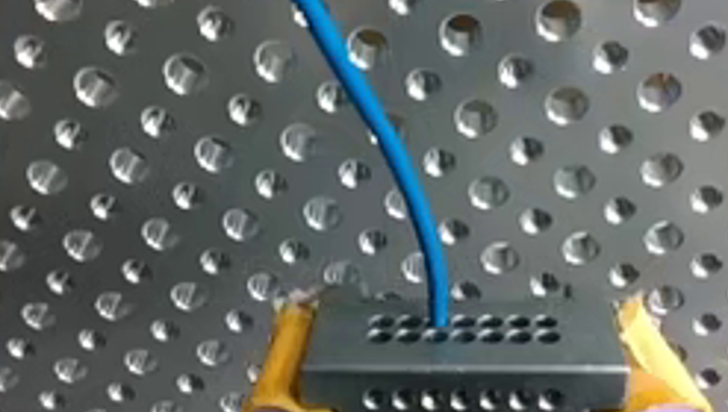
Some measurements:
1. What is the depth value of the spot at pixel (711,154) in centimeters?
About 19.6 cm.
2. farther from camera: the dark grey block connector at (467,369) or the spot at pixel (573,104)?
The spot at pixel (573,104).
3. What depth would a depth sensor at the camera report for the spot at pixel (599,154) in centimeters?
About 19.8 cm.
4. What's the distance to the spot at pixel (122,183) from the camera position in centimeters?
About 21.4 cm.
5. I'd like the distance from the camera to the spot at pixel (655,222). I need it in centimeters.
About 20.8 cm.
